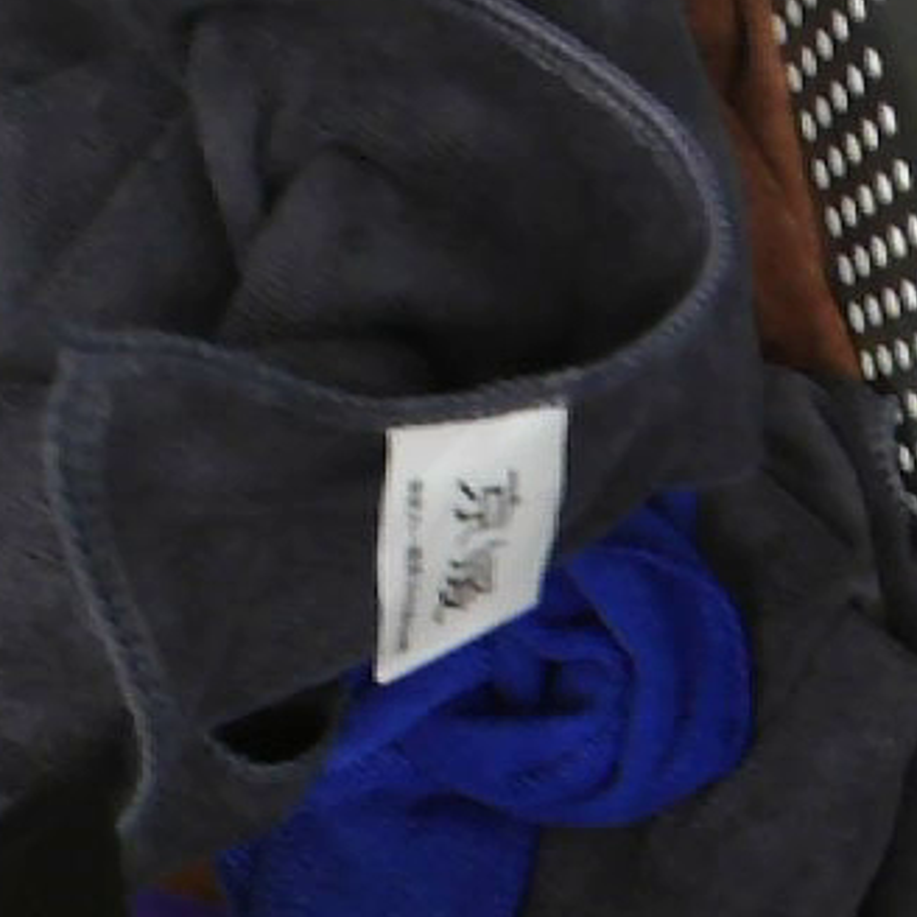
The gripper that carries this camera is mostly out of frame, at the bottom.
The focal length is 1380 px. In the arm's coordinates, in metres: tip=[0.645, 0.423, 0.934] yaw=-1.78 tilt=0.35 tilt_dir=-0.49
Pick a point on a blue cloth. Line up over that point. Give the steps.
Blue cloth: at (487, 778)
Where the gripper would land: (534, 669)
Error right in the picture: about -0.009 m
Error up in the picture: about -0.020 m
Picture right, in the arm's axes = (cos(yaw), sin(yaw)) = (cos(-1.78), sin(-1.78)) = (-0.208, -0.978)
Picture up, in the arm's axes = (-sin(yaw), cos(yaw)) = (0.978, -0.208)
Move = error right * picture right + error up * picture up = -0.009 * (-0.208, -0.978) + (-0.020) * (0.978, -0.208) = (-0.018, 0.013) m
Goal = tip + move = (0.645, 0.423) + (-0.018, 0.013) = (0.627, 0.436) m
Length of the move = sqrt((-0.018)^2 + 0.013^2) = 0.022 m
Lined up before the move (within 0.02 m)? 0.022 >= 0.02, so no
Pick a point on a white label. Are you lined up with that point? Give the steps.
White label: at (471, 532)
Where the gripper would land: (534, 669)
Error right in the picture: about -0.013 m
Error up in the picture: about 0.028 m
Picture right, in the arm's axes = (cos(yaw), sin(yaw)) = (cos(-1.78), sin(-1.78)) = (-0.208, -0.978)
Picture up, in the arm's axes = (-sin(yaw), cos(yaw)) = (0.978, -0.208)
Move = error right * picture right + error up * picture up = -0.013 * (-0.208, -0.978) + 0.028 * (0.978, -0.208) = (0.030, 0.007) m
Goal = tip + move = (0.645, 0.423) + (0.030, 0.007) = (0.675, 0.430) m
Length of the move = sqrt(0.030^2 + 0.007^2) = 0.031 m
Lined up (within 0.02 m)? 0.031 >= 0.02, so no
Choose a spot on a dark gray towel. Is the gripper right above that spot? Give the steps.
Dark gray towel: at (292, 216)
Where the gripper would land: (534, 669)
Error right in the picture: about -0.039 m
Error up in the picture: about 0.073 m
Picture right, in the arm's axes = (cos(yaw), sin(yaw)) = (cos(-1.78), sin(-1.78)) = (-0.208, -0.978)
Picture up, in the arm's axes = (-sin(yaw), cos(yaw)) = (0.978, -0.208)
Move = error right * picture right + error up * picture up = -0.039 * (-0.208, -0.978) + 0.073 * (0.978, -0.208) = (0.080, 0.023) m
Goal = tip + move = (0.645, 0.423) + (0.080, 0.023) = (0.725, 0.446) m
Length of the move = sqrt(0.080^2 + 0.023^2) = 0.083 m
Lined up (within 0.02 m)? 0.083 >= 0.02, so no
